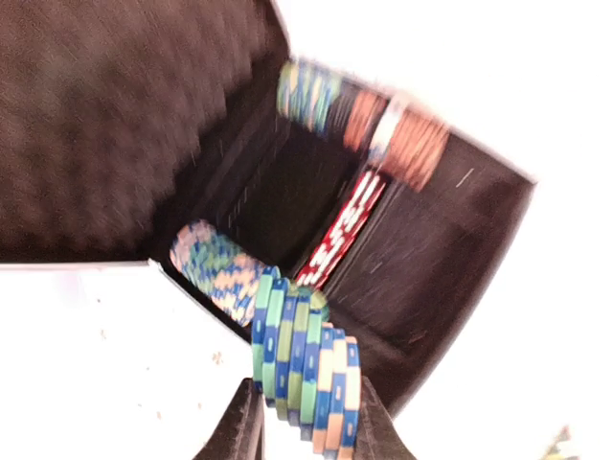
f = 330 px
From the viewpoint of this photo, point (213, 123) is 0.22 m away.
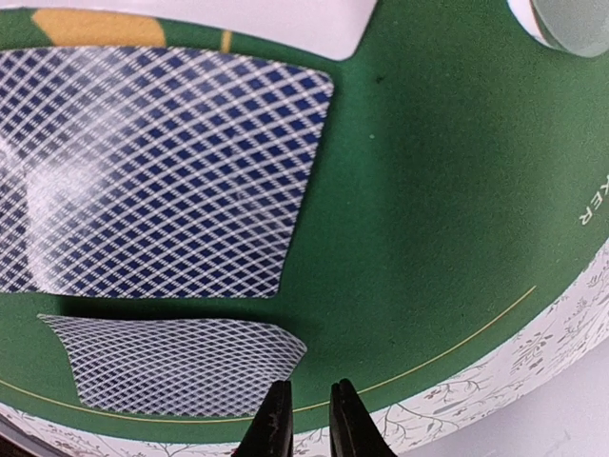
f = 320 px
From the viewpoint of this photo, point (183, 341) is 0.09 m away.
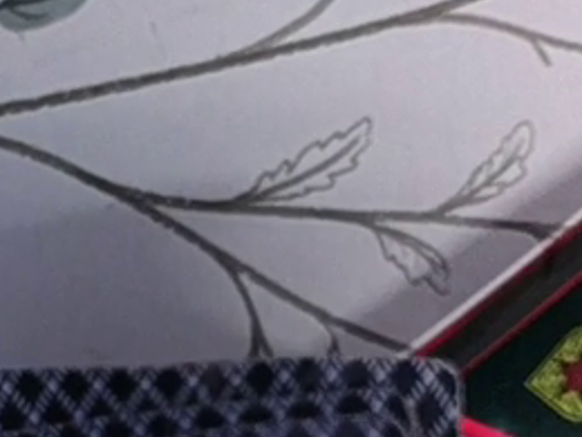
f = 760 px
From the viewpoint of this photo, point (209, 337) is 0.09 m away.
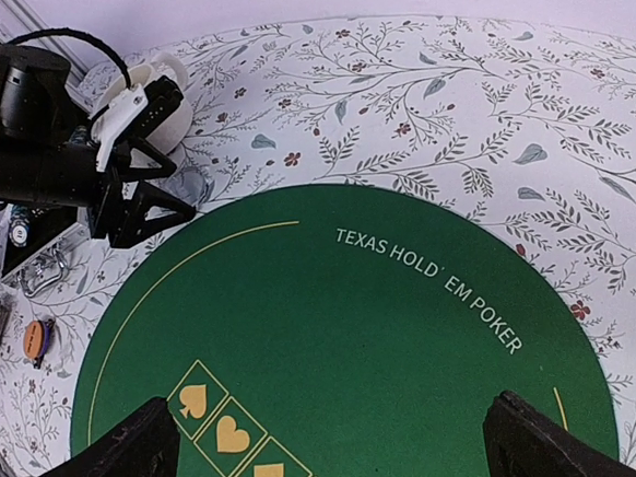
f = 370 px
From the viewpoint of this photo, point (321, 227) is 0.30 m away.
